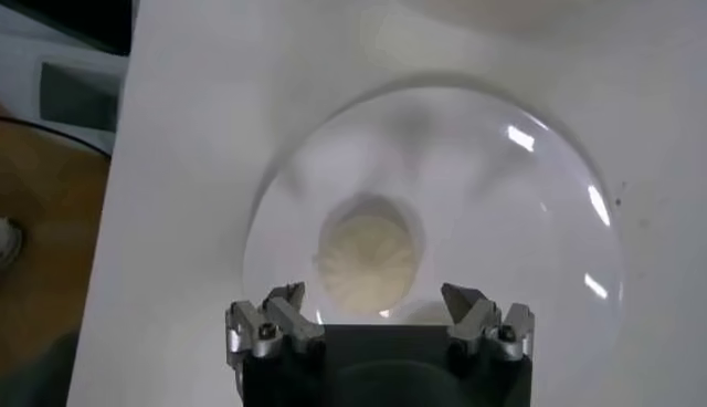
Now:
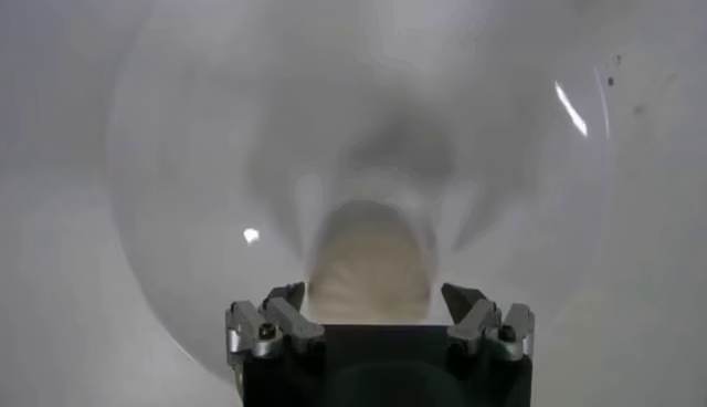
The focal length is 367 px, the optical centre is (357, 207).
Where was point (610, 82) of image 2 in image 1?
[617, 202]
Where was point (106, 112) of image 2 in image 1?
[236, 230]
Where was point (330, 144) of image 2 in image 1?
[400, 254]
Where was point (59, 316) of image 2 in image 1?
[190, 385]
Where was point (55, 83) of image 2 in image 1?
[203, 210]
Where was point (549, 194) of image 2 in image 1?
[573, 292]
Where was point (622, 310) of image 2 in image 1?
[643, 389]
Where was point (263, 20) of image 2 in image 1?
[354, 167]
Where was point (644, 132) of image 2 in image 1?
[649, 240]
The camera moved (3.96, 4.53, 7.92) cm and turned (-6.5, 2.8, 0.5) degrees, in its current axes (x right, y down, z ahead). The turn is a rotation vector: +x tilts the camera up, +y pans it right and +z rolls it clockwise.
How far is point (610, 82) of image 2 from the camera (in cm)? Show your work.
In image 1: (617, 202)
Lens distortion: small
With the camera's turn undone = (617, 202) rotated by (6.5, -2.8, -0.5) degrees = (593, 159)
Parallax in y = 159 - 82 = 77 px
Pixels from centre = 159 - 207 = -48 px
Depth = (focal length * move down - pixels from centre * move ahead) / parallax = (367 * 4.53 - (-48) * 7.92) / 77 = (1662.51 - (-380.16)) / 77 = 2042.67 / 77 = 26.5 cm
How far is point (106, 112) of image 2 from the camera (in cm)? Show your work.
In image 1: (236, 230)
Lens distortion: small
With the camera's turn undone = (236, 230) rotated by (6.5, -2.8, -0.5) degrees = (216, 190)
Parallax in x = 216 - 106 = 110 px
Pixels from centre = 216 - 357 = -141 px
Depth = (focal length * move right - pixels from centre * move ahead) / parallax = (367 * 3.96 - (-141) * 7.92) / 110 = (1453.32 - (-1116.72)) / 110 = 2570.04 / 110 = 23.4 cm
